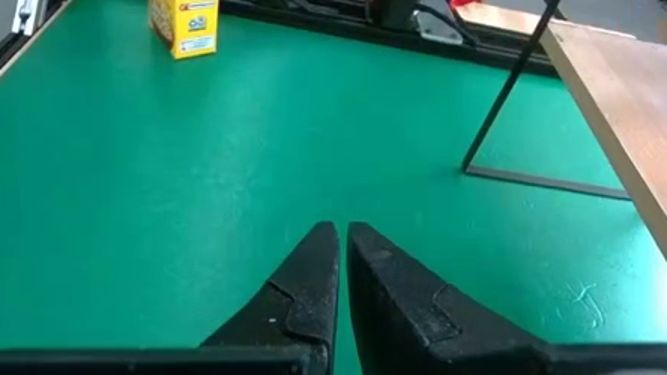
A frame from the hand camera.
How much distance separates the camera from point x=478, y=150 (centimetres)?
46.7
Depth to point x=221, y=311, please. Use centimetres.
29.9
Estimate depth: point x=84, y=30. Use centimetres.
46.7
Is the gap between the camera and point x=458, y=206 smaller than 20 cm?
No
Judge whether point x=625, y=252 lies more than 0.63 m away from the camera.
No
